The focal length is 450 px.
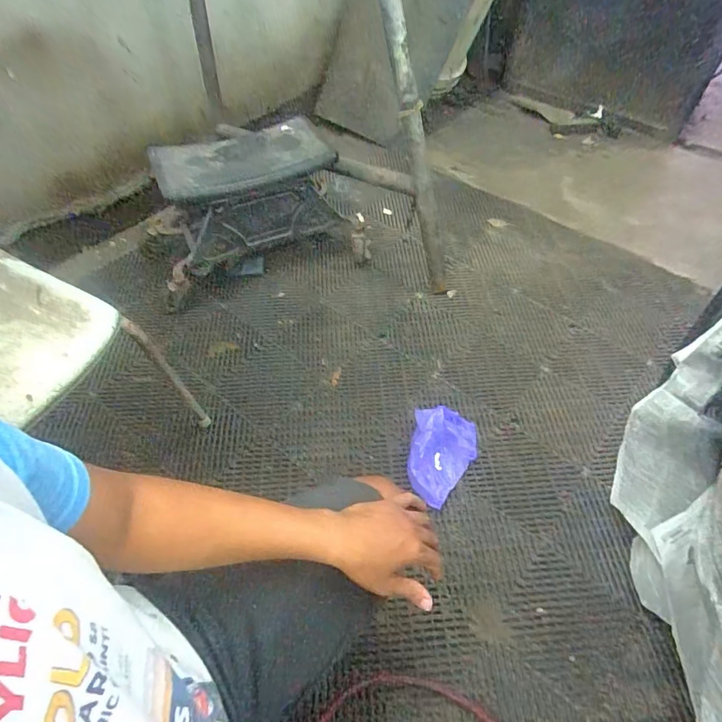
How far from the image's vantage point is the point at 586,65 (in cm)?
186.7

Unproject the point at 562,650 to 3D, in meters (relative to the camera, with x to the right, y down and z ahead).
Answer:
(0.355, 0.512, 0.795)

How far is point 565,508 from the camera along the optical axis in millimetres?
949

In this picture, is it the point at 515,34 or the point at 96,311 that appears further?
the point at 515,34

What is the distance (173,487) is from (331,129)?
5.980ft

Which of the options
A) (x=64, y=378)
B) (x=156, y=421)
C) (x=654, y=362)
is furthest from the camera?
(x=654, y=362)

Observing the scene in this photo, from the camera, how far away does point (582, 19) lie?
5.773 feet

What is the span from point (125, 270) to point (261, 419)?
2.283 ft

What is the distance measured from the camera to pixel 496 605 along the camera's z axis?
0.837 m

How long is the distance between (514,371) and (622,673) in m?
0.637

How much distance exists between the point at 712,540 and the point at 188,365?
108.6 cm

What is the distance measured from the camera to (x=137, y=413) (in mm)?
1060

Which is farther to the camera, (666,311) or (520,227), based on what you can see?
(520,227)

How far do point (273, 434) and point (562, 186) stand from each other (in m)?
1.421

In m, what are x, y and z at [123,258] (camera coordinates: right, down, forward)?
(-0.743, -0.320, 1.410)

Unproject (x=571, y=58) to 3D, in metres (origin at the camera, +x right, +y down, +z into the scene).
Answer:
(0.873, -1.255, 1.863)

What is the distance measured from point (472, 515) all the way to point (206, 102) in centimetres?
175.3

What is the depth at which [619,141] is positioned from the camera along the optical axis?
1.885 meters

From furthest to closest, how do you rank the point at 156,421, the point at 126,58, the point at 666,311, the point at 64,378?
the point at 126,58
the point at 666,311
the point at 156,421
the point at 64,378

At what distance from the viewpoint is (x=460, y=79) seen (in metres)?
2.016

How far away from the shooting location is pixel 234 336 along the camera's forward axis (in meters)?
1.218

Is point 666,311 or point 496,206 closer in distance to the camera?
point 666,311

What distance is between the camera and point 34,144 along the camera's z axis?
1485mm
